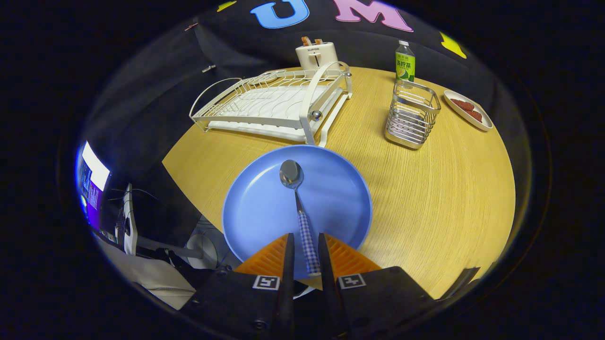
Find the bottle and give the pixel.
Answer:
(405,63)

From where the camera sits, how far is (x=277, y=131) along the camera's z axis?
0.861 ft

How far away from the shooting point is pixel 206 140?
0.372m

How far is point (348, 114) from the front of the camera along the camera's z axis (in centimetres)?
29.0

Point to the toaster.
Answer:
(316, 54)

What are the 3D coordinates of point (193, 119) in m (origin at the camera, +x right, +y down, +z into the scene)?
(-0.341, -0.197, 0.343)

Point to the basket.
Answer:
(412,113)

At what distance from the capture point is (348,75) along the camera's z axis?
26.5 centimetres

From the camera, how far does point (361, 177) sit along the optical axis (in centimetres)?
16.4

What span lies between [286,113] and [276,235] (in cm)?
28.4

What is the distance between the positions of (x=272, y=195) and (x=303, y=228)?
2.94 inches

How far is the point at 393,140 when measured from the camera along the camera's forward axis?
216mm

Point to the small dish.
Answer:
[468, 111]

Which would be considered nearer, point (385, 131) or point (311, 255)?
point (311, 255)

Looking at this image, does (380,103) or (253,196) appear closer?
(253,196)

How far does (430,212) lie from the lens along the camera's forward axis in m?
0.148

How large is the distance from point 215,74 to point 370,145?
1105 millimetres

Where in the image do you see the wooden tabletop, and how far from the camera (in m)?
[435,198], 0.156 m

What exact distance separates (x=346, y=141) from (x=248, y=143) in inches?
7.83

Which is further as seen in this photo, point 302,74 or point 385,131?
point 302,74

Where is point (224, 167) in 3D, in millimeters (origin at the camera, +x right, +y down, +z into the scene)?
(-168, -20, 284)

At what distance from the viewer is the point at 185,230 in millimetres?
944

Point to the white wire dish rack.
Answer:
(274, 101)
